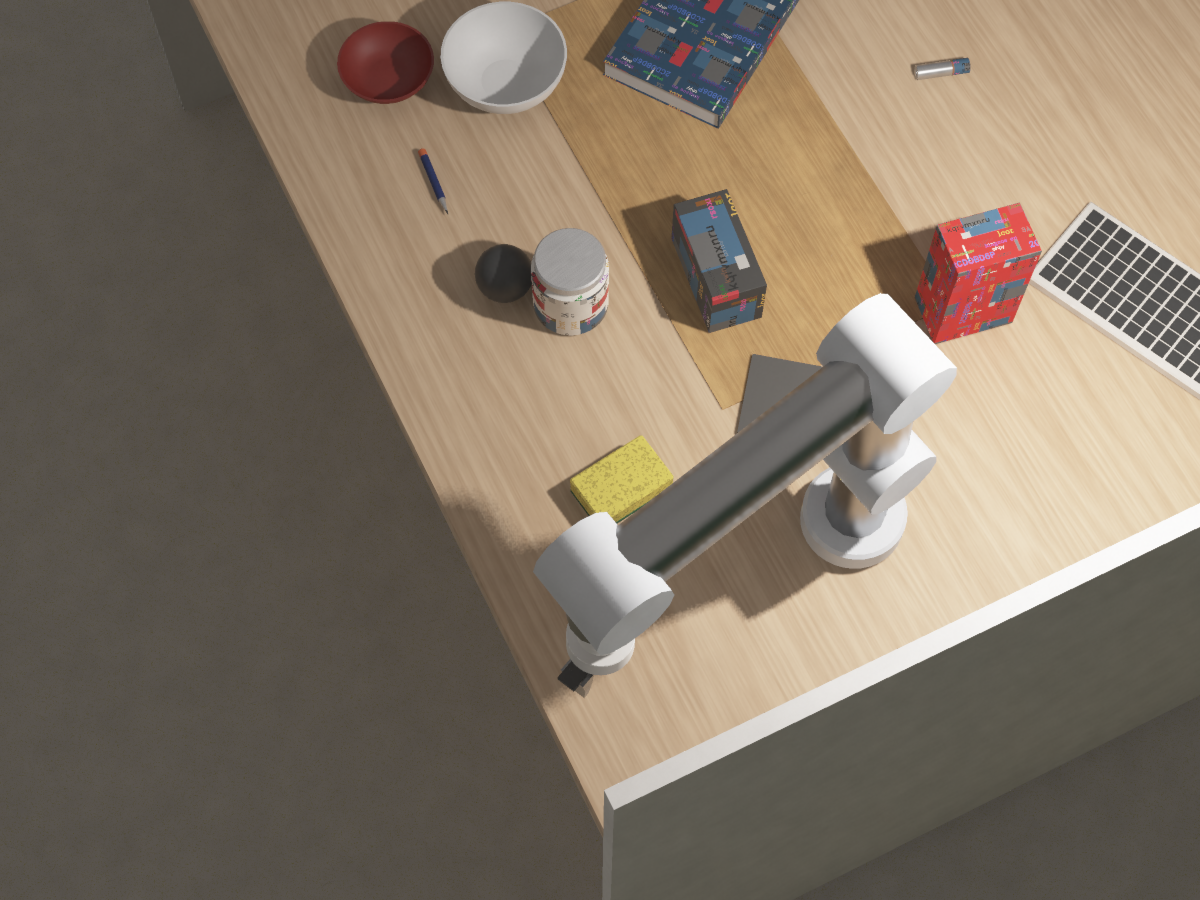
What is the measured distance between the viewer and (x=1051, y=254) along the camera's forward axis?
2.271 meters

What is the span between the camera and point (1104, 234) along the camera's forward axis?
2.278 m

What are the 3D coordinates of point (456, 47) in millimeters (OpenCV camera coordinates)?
(-172, -482, 2362)

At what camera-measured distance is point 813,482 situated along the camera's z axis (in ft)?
6.996

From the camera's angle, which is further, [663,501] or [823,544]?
[823,544]

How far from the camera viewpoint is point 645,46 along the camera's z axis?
2.367 meters

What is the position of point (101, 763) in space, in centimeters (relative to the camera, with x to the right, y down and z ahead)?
(-71.4, 44.9, 282.7)

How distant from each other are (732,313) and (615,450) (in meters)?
0.205

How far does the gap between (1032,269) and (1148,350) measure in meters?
0.192

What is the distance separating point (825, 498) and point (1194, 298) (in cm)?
50.3

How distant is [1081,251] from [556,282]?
616 millimetres

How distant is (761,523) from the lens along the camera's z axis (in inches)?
84.60

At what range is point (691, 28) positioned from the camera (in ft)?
7.801

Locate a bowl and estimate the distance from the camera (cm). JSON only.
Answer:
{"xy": [504, 57], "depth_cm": 238.9}

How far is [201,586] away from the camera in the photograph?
2937mm

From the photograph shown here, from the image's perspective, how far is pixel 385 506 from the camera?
2.991 meters

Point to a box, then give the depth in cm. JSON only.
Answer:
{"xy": [977, 272], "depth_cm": 209.7}

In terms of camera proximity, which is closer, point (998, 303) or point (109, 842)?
point (998, 303)
